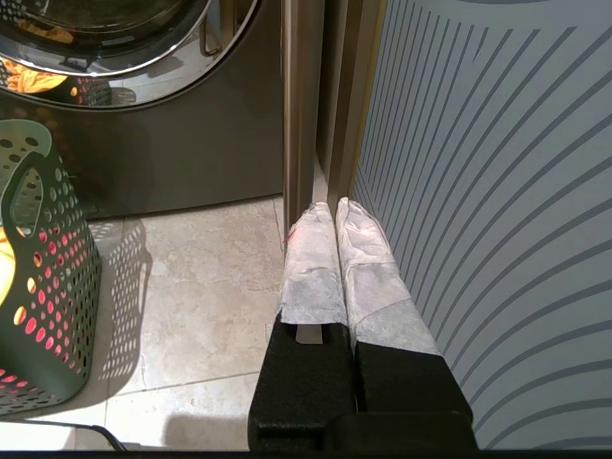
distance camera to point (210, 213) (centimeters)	93.0
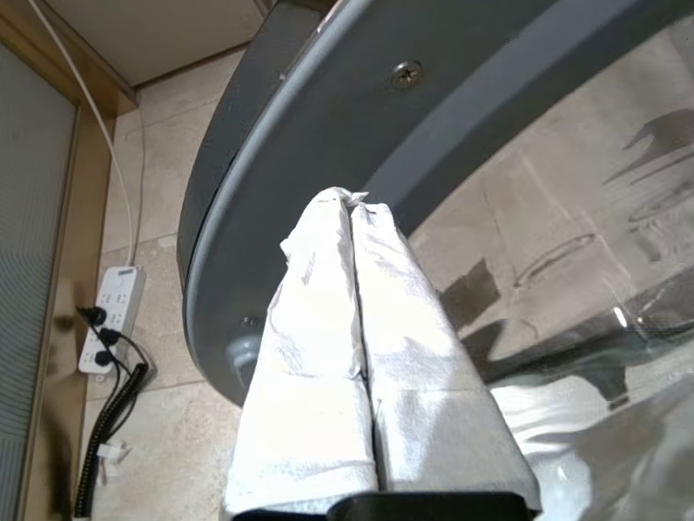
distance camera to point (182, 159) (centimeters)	142.5
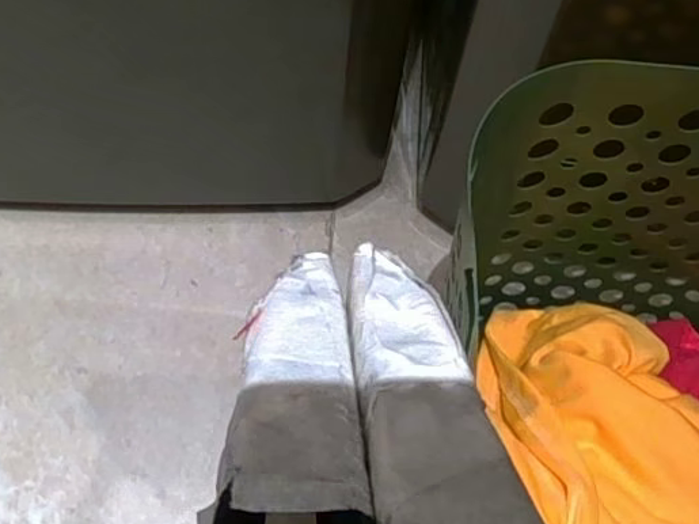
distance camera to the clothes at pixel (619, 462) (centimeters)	53.5
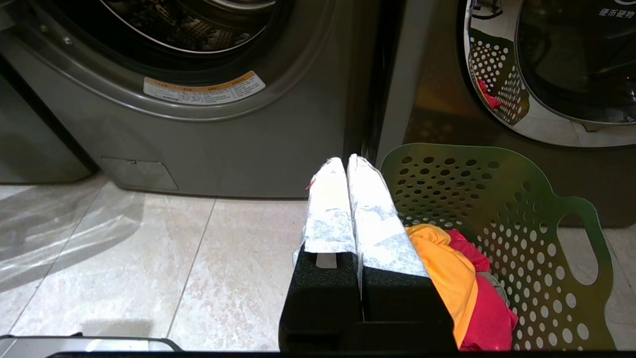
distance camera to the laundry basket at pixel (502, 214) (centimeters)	62.6
